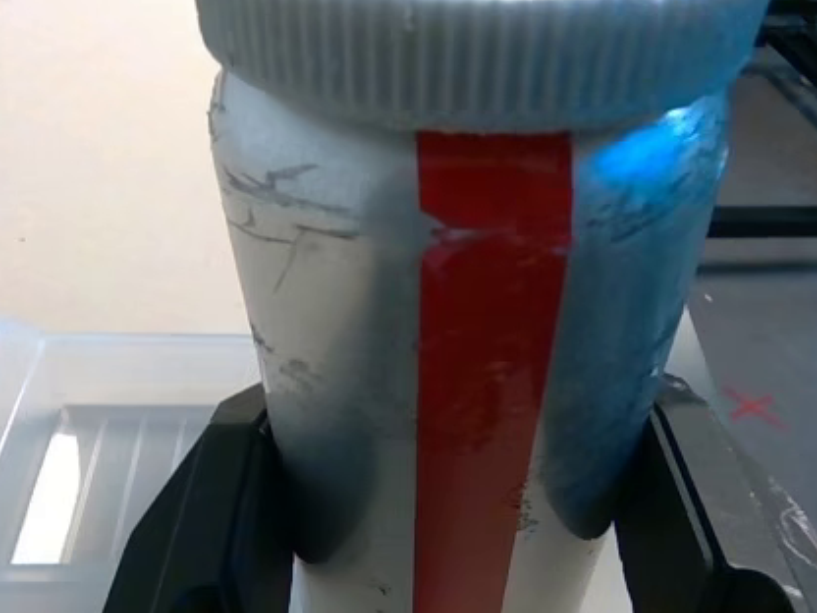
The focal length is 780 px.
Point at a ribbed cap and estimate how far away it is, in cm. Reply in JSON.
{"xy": [405, 8], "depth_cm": 5.6}
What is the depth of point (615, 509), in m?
0.11
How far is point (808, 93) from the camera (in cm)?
207.4
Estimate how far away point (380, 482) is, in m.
0.09
